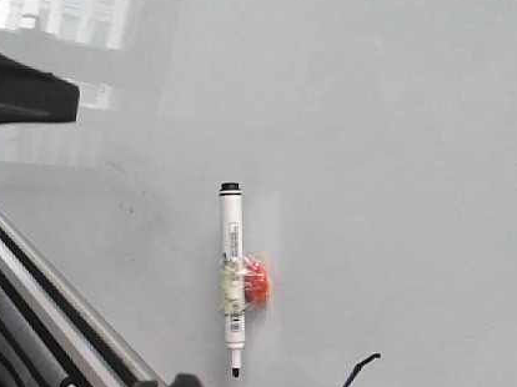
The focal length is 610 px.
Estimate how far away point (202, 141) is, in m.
0.47
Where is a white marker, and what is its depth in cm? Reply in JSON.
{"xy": [232, 280], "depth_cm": 41.6}
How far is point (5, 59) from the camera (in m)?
0.35
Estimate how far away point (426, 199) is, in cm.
32.2
